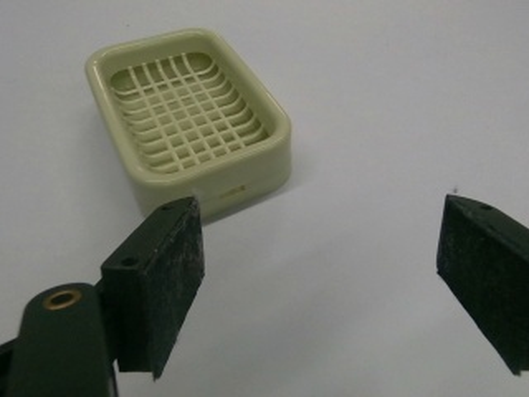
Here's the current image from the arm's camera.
the soap dish_width (centimetres) ... 8.3
estimated depth of the soap dish (centimetres) ... 20.2
